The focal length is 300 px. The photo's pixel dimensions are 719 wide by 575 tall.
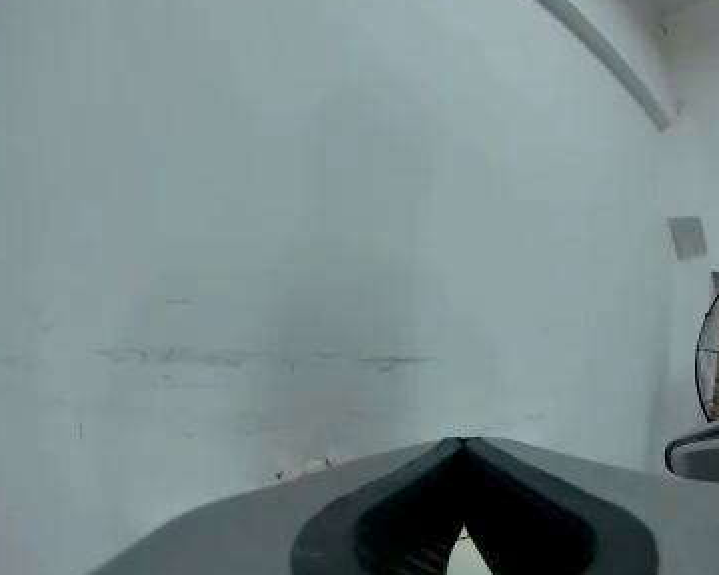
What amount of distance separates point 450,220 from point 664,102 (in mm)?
1468

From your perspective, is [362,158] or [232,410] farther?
[362,158]

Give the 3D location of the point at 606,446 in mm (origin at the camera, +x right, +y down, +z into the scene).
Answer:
(761, 535, 688)

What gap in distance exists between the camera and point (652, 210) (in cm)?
80.8

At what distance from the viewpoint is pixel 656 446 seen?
0.841 m

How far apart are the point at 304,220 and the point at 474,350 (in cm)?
37.7

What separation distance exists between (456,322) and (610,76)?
46.06 inches

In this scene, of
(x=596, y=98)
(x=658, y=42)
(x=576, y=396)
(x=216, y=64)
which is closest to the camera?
(x=216, y=64)

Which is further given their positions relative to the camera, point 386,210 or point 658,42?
point 658,42

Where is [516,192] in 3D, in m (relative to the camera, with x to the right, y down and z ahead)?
(0.328, -0.212, 0.575)

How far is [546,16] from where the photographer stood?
63.6cm

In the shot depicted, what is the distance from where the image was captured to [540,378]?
0.591 metres

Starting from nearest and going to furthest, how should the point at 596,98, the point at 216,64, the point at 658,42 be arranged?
the point at 216,64 → the point at 596,98 → the point at 658,42

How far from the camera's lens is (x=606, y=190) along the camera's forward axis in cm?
69.4

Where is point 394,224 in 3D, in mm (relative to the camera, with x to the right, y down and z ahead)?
(55, -104, 496)

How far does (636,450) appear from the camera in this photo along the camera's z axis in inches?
30.14

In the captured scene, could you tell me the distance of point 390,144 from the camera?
1.620ft

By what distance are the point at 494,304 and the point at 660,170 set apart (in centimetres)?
122.3

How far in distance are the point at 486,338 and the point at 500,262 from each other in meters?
0.159

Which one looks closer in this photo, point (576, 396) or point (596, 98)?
point (576, 396)

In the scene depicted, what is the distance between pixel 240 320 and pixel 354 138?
32.5cm

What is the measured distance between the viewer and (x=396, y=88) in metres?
0.496

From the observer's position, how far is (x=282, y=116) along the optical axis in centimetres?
44.4
